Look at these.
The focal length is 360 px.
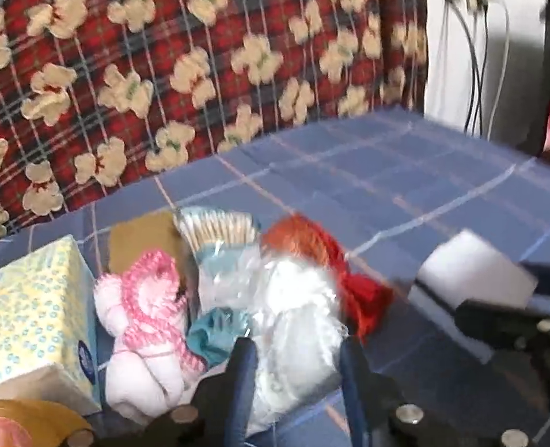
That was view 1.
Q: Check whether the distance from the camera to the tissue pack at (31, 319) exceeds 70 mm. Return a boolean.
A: True
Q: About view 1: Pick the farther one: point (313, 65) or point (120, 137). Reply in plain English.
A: Comparing how far point (313, 65) and point (120, 137) are from the camera, the farther is point (313, 65).
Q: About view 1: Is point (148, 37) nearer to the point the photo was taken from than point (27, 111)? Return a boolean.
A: False
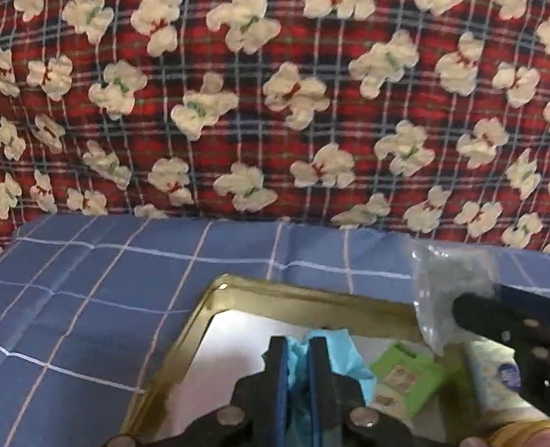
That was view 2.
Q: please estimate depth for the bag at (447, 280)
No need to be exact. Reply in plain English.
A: The camera sees the bag at (447, 280) at a depth of 155 mm.
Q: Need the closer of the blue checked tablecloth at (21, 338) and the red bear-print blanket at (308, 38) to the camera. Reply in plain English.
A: Of the two, the blue checked tablecloth at (21, 338) and the red bear-print blanket at (308, 38), the one nearest the camera is the blue checked tablecloth.
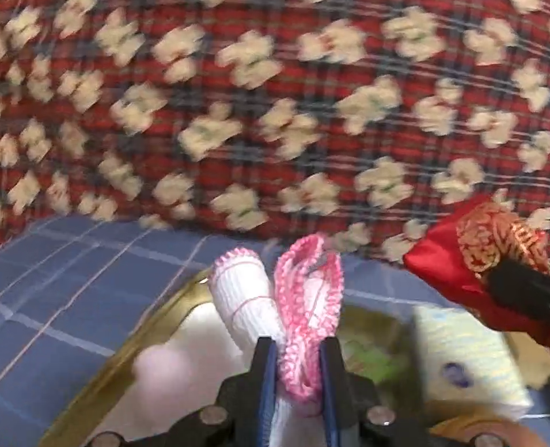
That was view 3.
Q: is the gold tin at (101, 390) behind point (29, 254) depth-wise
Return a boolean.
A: False
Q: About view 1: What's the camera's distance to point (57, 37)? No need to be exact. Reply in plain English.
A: Point (57, 37) sits 306 mm from the camera.
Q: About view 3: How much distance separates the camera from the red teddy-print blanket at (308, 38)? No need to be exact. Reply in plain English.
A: The distance from the camera to the red teddy-print blanket at (308, 38) comes out to 388 mm.
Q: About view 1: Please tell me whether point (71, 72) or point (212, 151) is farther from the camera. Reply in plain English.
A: Checking point (71, 72) against point (212, 151), the farther from the camera turns out to be point (212, 151).
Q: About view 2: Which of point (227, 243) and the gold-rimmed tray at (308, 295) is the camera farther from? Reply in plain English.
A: Of the two, point (227, 243) and the gold-rimmed tray at (308, 295), the farther is point (227, 243).
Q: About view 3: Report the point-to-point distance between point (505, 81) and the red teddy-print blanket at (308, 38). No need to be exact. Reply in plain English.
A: Measured in 3D, the distance from point (505, 81) to the red teddy-print blanket at (308, 38) is 275 mm.
